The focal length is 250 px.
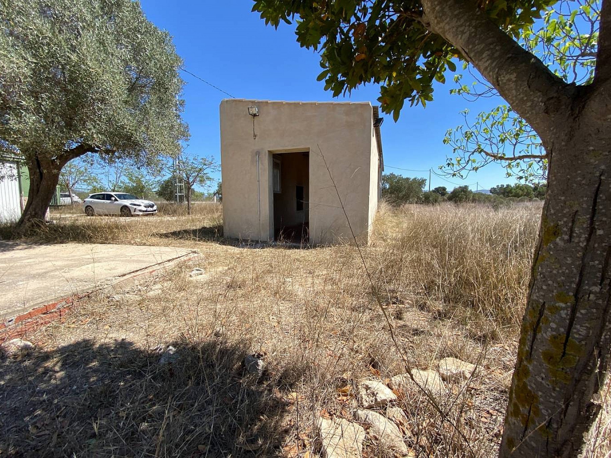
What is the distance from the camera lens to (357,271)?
12.2 feet

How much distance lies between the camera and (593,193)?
26.1 inches

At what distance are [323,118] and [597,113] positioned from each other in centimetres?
604

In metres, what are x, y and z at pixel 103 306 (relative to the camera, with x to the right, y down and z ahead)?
(-2.22, 0.85, 2.70)

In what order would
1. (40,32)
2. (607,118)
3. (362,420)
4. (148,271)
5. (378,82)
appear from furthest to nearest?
1. (40,32)
2. (148,271)
3. (378,82)
4. (362,420)
5. (607,118)

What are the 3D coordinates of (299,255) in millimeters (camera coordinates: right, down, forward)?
(-122, 565, 5344)

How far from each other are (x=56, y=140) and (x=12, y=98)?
3.27ft

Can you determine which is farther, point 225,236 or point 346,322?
point 225,236

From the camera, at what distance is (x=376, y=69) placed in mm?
1673

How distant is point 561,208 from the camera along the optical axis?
2.39ft

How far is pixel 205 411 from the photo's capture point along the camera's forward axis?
1437 mm

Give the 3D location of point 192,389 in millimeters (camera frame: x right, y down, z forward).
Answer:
(-729, 1037, 1595)

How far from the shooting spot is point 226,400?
60.3 inches

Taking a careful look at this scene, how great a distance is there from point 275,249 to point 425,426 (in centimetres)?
487

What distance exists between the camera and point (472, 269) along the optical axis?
3.04 m

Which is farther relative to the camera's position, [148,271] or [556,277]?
[148,271]

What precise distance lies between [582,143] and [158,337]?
111 inches

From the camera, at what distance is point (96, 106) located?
5.05 m

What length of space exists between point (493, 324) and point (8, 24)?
8809 millimetres

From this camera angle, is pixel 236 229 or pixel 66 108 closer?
pixel 66 108

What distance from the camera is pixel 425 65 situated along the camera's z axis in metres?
1.71

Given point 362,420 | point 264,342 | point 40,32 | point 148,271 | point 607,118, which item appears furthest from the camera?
point 40,32

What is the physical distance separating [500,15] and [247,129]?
6.11 meters
